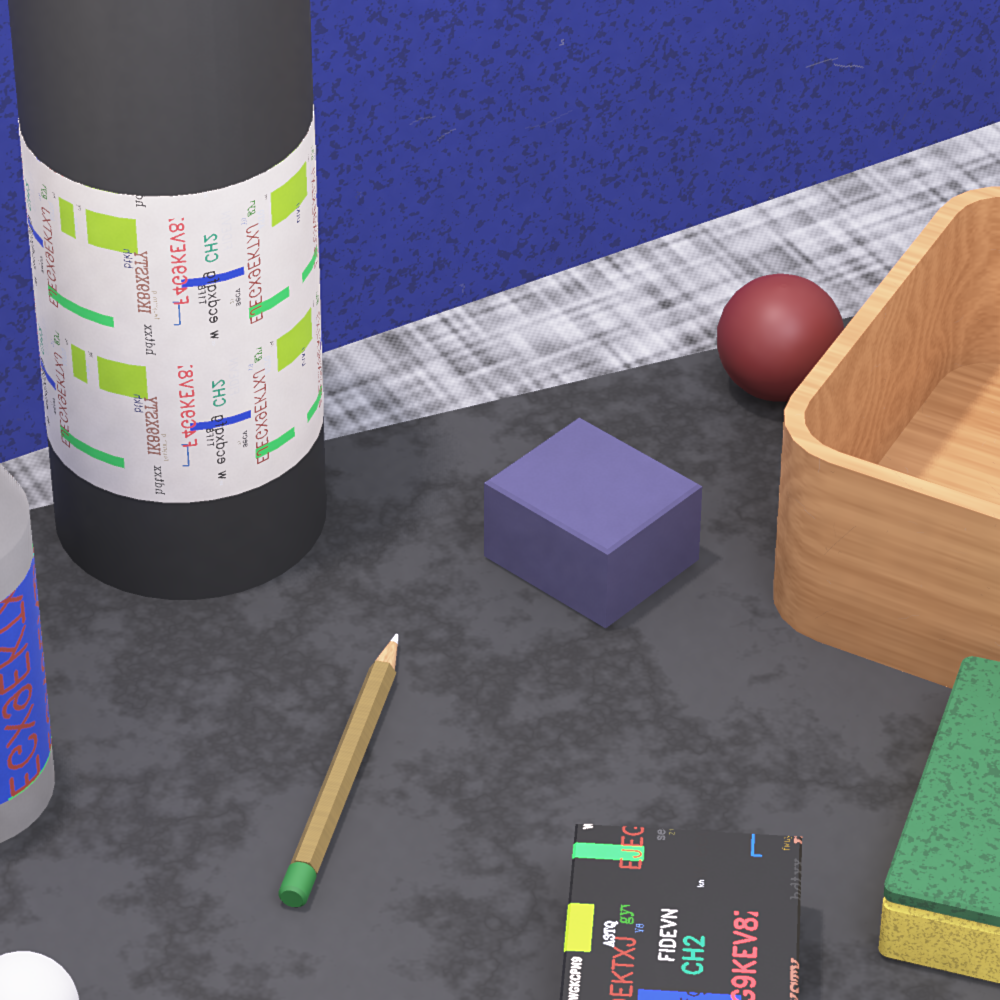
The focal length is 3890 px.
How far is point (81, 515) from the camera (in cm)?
122.1
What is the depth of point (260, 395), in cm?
118.5
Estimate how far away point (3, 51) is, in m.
1.59
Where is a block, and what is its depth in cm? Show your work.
Location: (592, 521)
Endpoints: (505, 469), (679, 572)
Size in pixels = √((679 - 505)² + (572 - 469)²) = 202 px
Physical size ≈ 6.4 cm
Depth = focal length × physical size / size in pixels = 3890 × 6.4 / 202 = 123.2 cm
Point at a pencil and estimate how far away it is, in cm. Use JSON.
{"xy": [339, 779], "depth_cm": 115.1}
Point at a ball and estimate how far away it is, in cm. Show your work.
Location: (776, 334)
Endpoints: (734, 382), (812, 281)
Size in pixels = √((812 - 734)² + (382 - 281)²) = 128 px
Physical size ≈ 4.2 cm
Depth = focal length × physical size / size in pixels = 3890 × 4.2 / 128 = 127.6 cm
